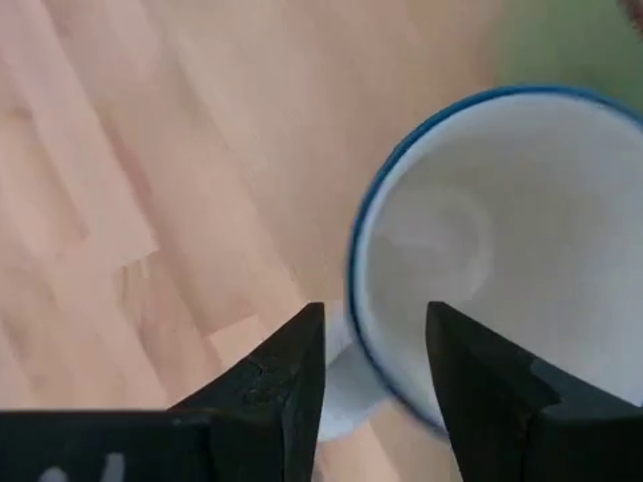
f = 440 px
Q1. Find the distance between point (x=340, y=180) and point (x=563, y=66). Give it in metres. Roughly is fine.
A1. 0.10 m

Q2. i need the depth for point (x=563, y=66)
Give it in metres. Roughly is fine.
A2. 0.13 m

Q3. Let me know the depth of point (x=340, y=180). Give it in metres. Roughly is fine.
A3. 0.20 m

